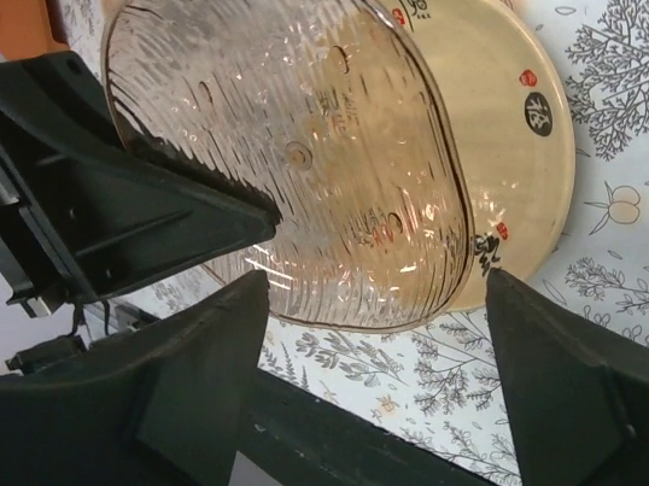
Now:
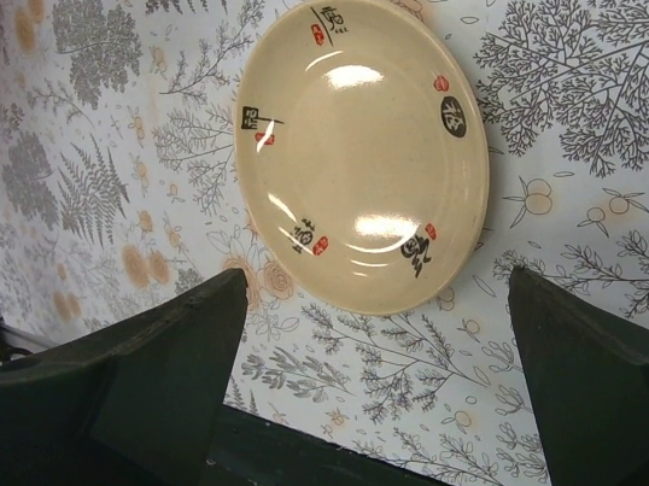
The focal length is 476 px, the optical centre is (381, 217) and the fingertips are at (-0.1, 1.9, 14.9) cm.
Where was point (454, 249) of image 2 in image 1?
[527, 252]
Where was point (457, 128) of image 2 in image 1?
[542, 126]
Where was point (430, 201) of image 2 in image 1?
[504, 201]
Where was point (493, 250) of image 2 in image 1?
[568, 256]
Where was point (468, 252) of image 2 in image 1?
[543, 257]
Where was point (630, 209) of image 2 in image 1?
out of view
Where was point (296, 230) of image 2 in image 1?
[360, 219]
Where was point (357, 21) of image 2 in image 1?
[442, 7]
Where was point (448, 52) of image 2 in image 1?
[538, 44]
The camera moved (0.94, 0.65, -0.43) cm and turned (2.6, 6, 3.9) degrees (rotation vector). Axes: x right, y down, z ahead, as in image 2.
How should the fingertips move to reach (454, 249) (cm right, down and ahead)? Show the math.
Match in image 1: (527, 252)
Lens distortion: small
Corrected for the turn = (527, 252) rotated by (-2.6, -6, -3.9) degrees = (477, 264)
Parallax in x = 477 - 454 = 23 px
Pixels from centre = 477 - 381 = 96 px
Depth = (focal length × move right - pixels from centre × move ahead) / parallax = (476 × 0.94 - 96 × (-0.43)) / 23 = (447.44 - (-41.28)) / 23 = 488.72 / 23 = 21.2 cm
Right of the camera = (x - centre x) × depth / focal length = (454 - 381) × 21.2 / 476 = 3.3 cm
Down from the camera = (y - centre y) × depth / focal length = (249 - 217) × 21.2 / 476 = 1.4 cm
From the fingertips = (right, down, depth) - fingertips = (3.3, 1.4, 21.2) - (-0.1, 1.9, 14.9) = (3.4, -0.5, 6.3) cm
Between the fingers? no
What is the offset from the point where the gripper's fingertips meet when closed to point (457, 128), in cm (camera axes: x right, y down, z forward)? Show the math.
Match in image 1: (542, 126)
Lens distortion: small
Corrected for the turn = (542, 126) rotated by (-2.6, -6, -3.9) degrees = (482, 142)
Parallax in x = 482 - 457 = 25 px
Pixels from centre = 482 - 381 = 101 px
Depth = (focal length × move right - pixels from centre × move ahead) / parallax = (476 × 0.94 - 101 × (-0.43)) / 25 = (447.44 - (-43.43)) / 25 = 490.87 / 25 = 19.6 cm
Right of the camera = (x - centre x) × depth / focal length = (457 - 381) × 19.6 / 476 = 3.1 cm
Down from the camera = (y - centre y) × depth / focal length = (128 - 217) × 19.6 / 476 = -3.7 cm
From the fingertips = (right, down, depth) - fingertips = (3.1, -3.7, 19.6) - (-0.1, 1.9, 14.9) = (3.2, -5.6, 4.7) cm
Between the fingers? no
